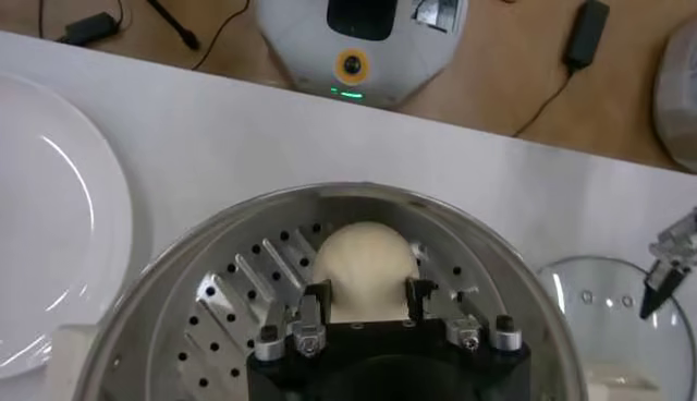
Operator: Between the plate at pixel <49, 241> and the perforated floor at pixel <223, 310>, what's closest to the camera?
(1) the plate
(2) the perforated floor
Robot: (2) the perforated floor
Operator: Which is the more faraway one, pixel <269, 185> or pixel <652, 150>?
(1) pixel <269, 185>
(2) pixel <652, 150>
Robot: (2) pixel <652, 150>
Operator: What distance separates pixel <581, 143> from the camera?
(1) 196.5 cm
(2) 128.0 cm
Robot: (2) 128.0 cm
